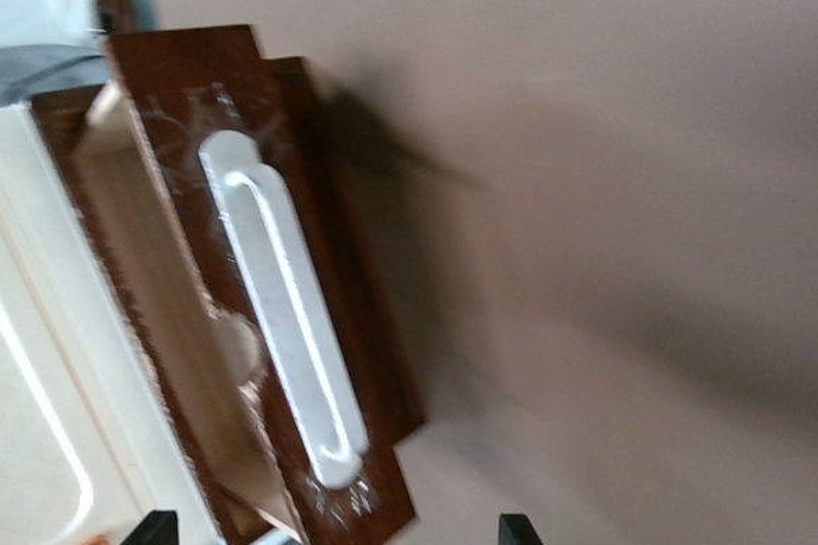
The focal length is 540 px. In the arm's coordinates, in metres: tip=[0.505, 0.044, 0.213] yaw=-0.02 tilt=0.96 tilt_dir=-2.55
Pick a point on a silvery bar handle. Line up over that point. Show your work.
Silvery bar handle: pixel (290, 327)
Going straight down, the gripper lands at: (679, 244)
Error right in the picture ≈ -0.124 m
Error up in the picture ≈ -0.041 m
Picture right, in the arm's axes = (cos(yaw), sin(yaw)) = (cos(-0.02), sin(-0.02)) = (1.000, -0.020)
Picture up, in the arm's axes = (-sin(yaw), cos(yaw)) = (0.020, 1.000)
Move = error right * picture right + error up * picture up = -0.124 * (1.000, -0.020) + (-0.041) * (0.020, 1.000) = (-0.125, -0.039) m
Target = tip + move = (0.505, 0.044) + (-0.125, -0.039) = (0.380, 0.005) m
Distance to move = sqrt((-0.125)^2 + (-0.039)^2) = 0.131 m
Lined up already (within 0.02 m)? 0.131 >= 0.02, so no
